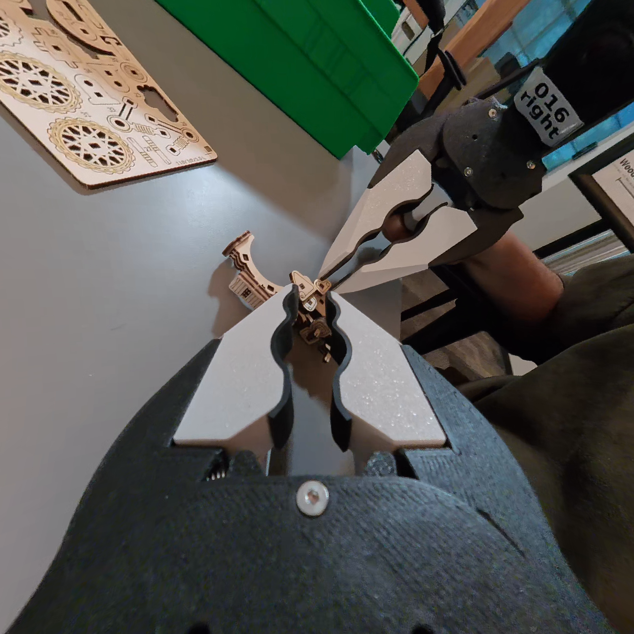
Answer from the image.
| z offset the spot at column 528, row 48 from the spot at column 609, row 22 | 382.0 cm. |
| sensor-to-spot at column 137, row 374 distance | 11.5 cm. |
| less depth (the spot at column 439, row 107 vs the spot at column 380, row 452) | The spot at column 380, row 452. |
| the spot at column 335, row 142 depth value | 29.0 cm. |
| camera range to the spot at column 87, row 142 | 13.6 cm. |
